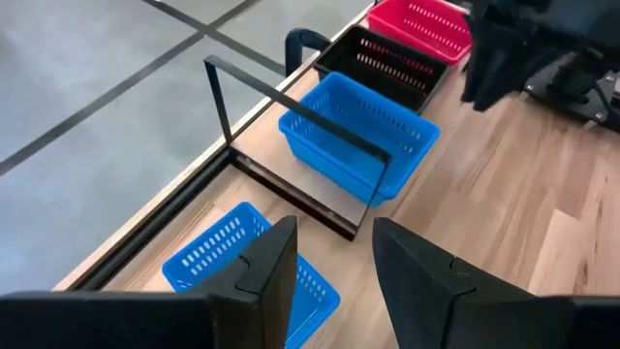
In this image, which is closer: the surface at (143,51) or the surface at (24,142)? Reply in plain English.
Depth-wise, of the surface at (143,51) and the surface at (24,142), the nearer is the surface at (24,142).
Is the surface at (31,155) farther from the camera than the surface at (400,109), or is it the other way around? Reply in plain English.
Of the surface at (31,155) and the surface at (400,109), the one farther from the camera is the surface at (31,155).
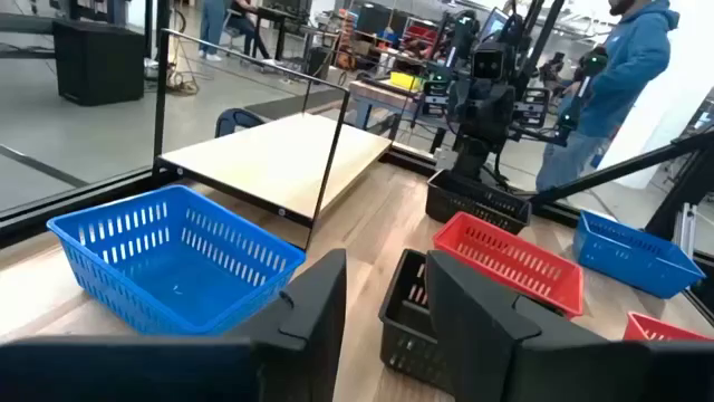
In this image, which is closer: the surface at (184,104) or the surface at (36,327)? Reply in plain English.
Depth-wise, of the surface at (184,104) and the surface at (36,327), the nearer is the surface at (36,327).
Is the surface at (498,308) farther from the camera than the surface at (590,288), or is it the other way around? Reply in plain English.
Of the surface at (498,308) and the surface at (590,288), the one farther from the camera is the surface at (590,288).
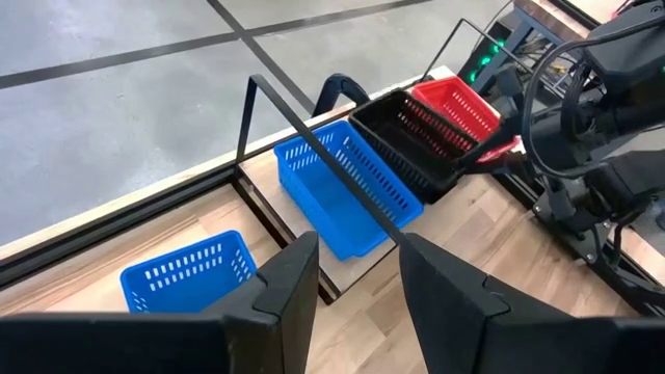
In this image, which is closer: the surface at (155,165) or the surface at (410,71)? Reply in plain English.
Depth-wise, of the surface at (155,165) and the surface at (410,71), the nearer is the surface at (155,165).
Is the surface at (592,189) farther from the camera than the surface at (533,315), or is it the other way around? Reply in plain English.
Of the surface at (592,189) and the surface at (533,315), the one farther from the camera is the surface at (592,189).
